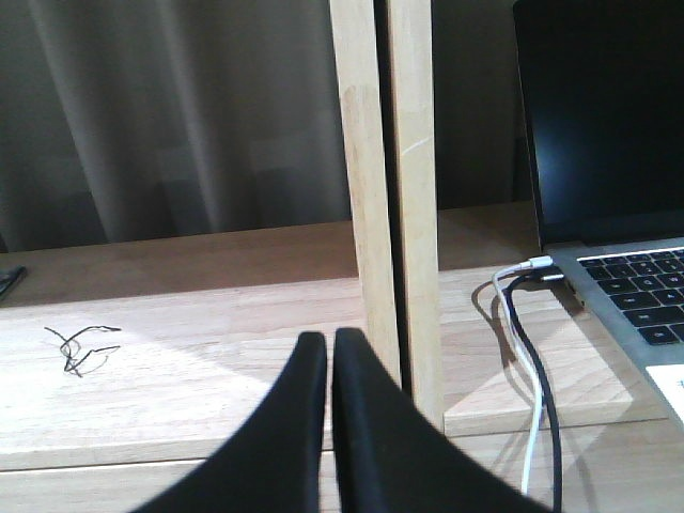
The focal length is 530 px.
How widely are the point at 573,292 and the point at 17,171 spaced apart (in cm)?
65.4

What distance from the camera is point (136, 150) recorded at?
0.645m

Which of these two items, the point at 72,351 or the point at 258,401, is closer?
the point at 258,401

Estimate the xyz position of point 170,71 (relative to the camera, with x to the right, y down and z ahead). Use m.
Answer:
(-0.184, -0.188, 0.614)

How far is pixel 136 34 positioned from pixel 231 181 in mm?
195

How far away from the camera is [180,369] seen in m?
0.389

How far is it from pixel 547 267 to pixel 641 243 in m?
0.087

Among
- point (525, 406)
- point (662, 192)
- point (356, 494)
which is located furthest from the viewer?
point (662, 192)

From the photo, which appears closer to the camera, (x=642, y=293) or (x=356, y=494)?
(x=356, y=494)

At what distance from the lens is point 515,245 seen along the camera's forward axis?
49.9 centimetres

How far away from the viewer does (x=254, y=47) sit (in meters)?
0.603

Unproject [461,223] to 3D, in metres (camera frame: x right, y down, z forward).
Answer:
(0.139, -0.010, 0.553)

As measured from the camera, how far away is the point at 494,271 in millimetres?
461

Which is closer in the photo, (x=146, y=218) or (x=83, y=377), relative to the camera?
(x=83, y=377)

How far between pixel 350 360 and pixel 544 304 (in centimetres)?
35.2

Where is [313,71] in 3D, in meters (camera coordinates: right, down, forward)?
(-0.018, -0.188, 0.613)

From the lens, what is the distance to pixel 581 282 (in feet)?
1.330

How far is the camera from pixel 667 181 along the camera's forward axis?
0.457 meters

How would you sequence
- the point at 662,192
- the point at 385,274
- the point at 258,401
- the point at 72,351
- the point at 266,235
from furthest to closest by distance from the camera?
the point at 266,235 → the point at 662,192 → the point at 72,351 → the point at 258,401 → the point at 385,274

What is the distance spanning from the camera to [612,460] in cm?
33.8

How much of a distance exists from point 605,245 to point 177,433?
366mm

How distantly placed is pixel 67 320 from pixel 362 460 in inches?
18.44

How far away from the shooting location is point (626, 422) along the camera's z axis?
1.062 ft
